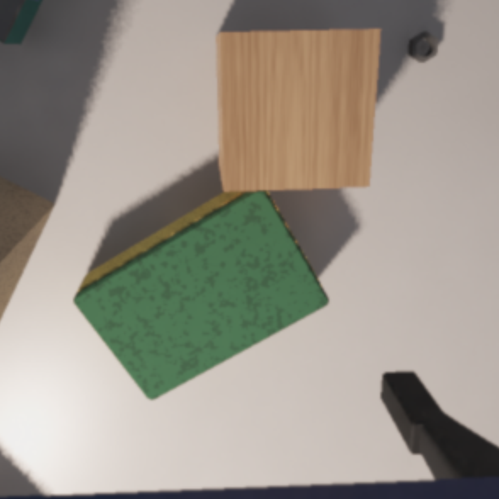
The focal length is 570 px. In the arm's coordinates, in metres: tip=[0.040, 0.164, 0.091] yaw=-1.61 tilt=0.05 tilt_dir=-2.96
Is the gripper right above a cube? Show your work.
Cube: at (296, 109)
Spot straight below the gripper: (184, 278)
Gap right in the picture ≈ 0.038 m
Gap up in the picture ≈ 0.065 m
Picture right, in the arm's axes = (cos(yaw), sin(yaw)) = (cos(-1.61), sin(-1.61)) = (-0.039, -0.999)
Picture up, in the arm's axes = (-sin(yaw), cos(yaw)) = (0.999, -0.039)
Move = gap right × picture right + gap up × picture up = 0.038 × (-0.039, -0.999) + 0.065 × (0.999, -0.039) = (0.063, -0.040) m
New position = tip + move = (0.040, 0.164) + (0.063, -0.040) = (0.103, 0.124) m
Distance to move = √(0.063² + (-0.040)²) = 0.075 m
Lined up (within 0.02 m)? 0.075 ≥ 0.02, so no
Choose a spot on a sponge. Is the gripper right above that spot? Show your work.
Sponge: at (201, 291)
Spot straight below the gripper: (184, 278)
Gap right in the picture ≈ 0.006 m
Gap up in the picture ≈ -0.006 m
Picture right, in the arm's axes = (cos(yaw), sin(yaw)) = (cos(-1.61), sin(-1.61)) = (-0.039, -0.999)
Picture up, in the arm's axes = (-sin(yaw), cos(yaw)) = (0.999, -0.039)
Move = gap right × picture right + gap up × picture up = 0.006 × (-0.039, -0.999) + (-0.006) × (0.999, -0.039) = (-0.006, -0.006) m
New position = tip + move = (0.040, 0.164) + (-0.006, -0.006) = (0.034, 0.158) m
Distance to move = √((-0.006)² + (-0.006)²) = 0.008 m
Lined up (within 0.02 m)? 0.008 < 0.02, so yes
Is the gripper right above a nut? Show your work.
Nut: at (431, 46)
Spot straight below the gripper: (184, 278)
Gap right in the picture ≈ 0.098 m
Gap up in the picture ≈ 0.082 m
Picture right, in the arm's axes = (cos(yaw), sin(yaw)) = (cos(-1.61), sin(-1.61)) = (-0.039, -0.999)
Picture up, in the arm's axes = (-sin(yaw), cos(yaw)) = (0.999, -0.039)
Move = gap right × picture right + gap up × picture up = 0.098 × (-0.039, -0.999) + 0.082 × (0.999, -0.039) = (0.078, -0.101) m
New position = tip + move = (0.040, 0.164) + (0.078, -0.101) = (0.118, 0.063) m
Distance to move = √(0.078² + (-0.101)²) = 0.128 m
Lined up (within 0.02 m)? 0.128 ≥ 0.02, so no
